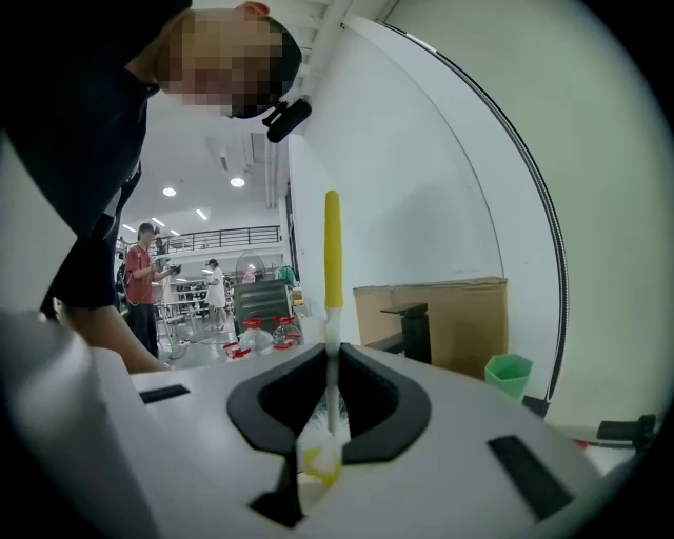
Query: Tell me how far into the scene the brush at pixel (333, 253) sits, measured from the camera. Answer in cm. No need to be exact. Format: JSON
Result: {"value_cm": 11}
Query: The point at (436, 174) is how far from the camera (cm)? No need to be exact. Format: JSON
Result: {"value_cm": 31}
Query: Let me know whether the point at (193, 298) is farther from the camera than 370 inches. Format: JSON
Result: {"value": false}
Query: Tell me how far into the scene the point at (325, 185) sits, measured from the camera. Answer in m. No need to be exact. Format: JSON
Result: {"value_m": 1.00}
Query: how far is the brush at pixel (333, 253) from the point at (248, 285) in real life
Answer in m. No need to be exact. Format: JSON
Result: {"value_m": 1.48}
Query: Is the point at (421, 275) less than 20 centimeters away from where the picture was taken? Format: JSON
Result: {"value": false}
